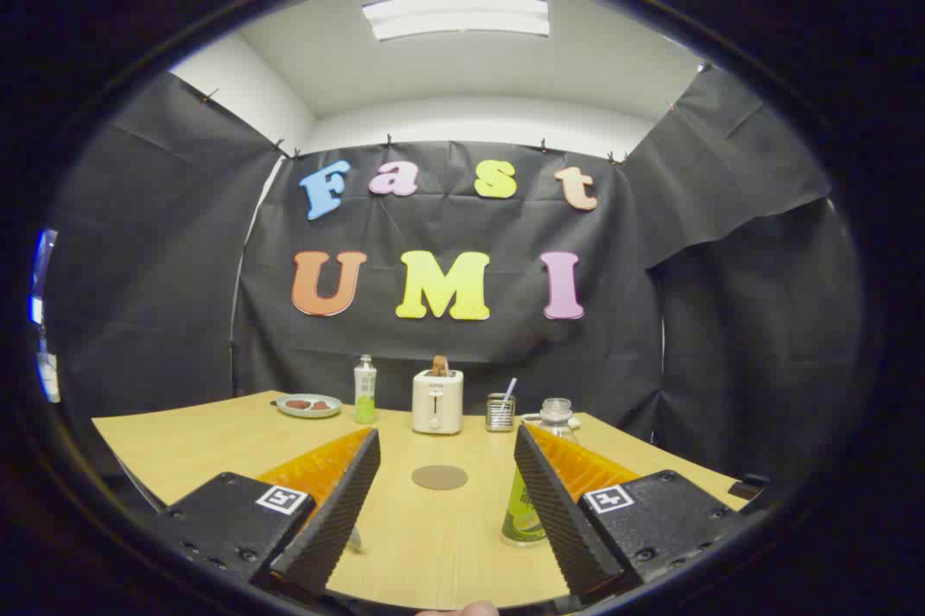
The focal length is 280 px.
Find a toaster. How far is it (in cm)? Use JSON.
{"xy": [438, 401], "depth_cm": 64.6}
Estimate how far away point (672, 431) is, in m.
0.675
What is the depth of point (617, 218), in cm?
97.5
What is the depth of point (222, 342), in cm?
87.5
